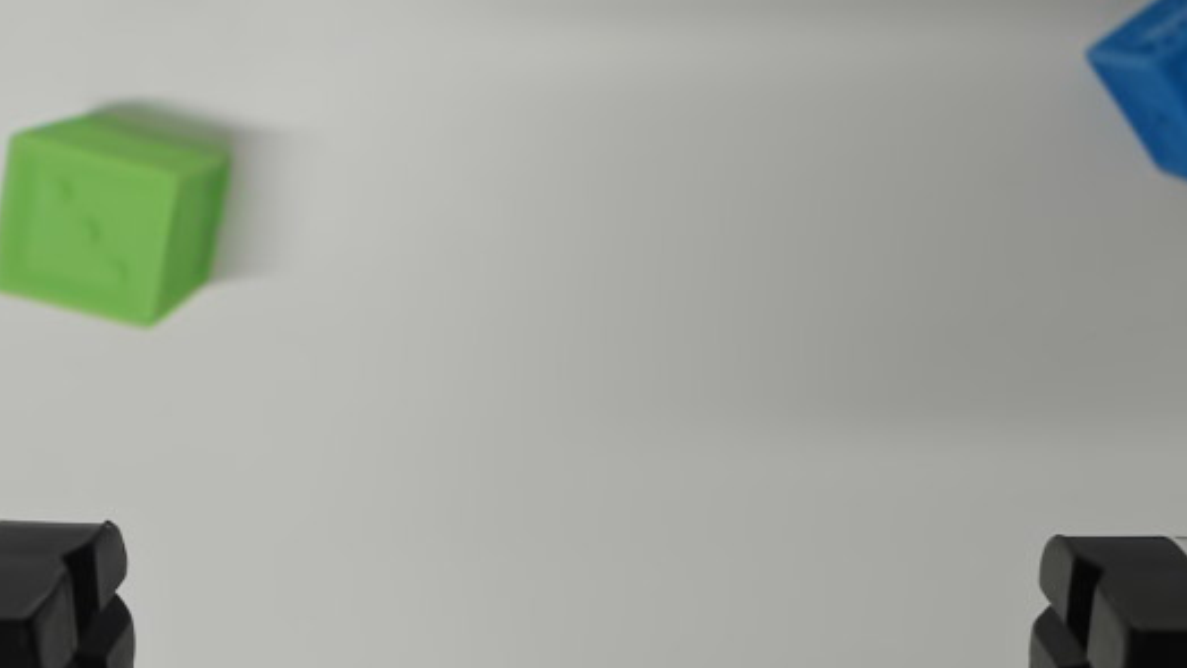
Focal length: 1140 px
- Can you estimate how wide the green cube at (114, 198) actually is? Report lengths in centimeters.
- It's about 7.1 cm across.
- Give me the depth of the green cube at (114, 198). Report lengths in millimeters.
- Depth: 377 mm.
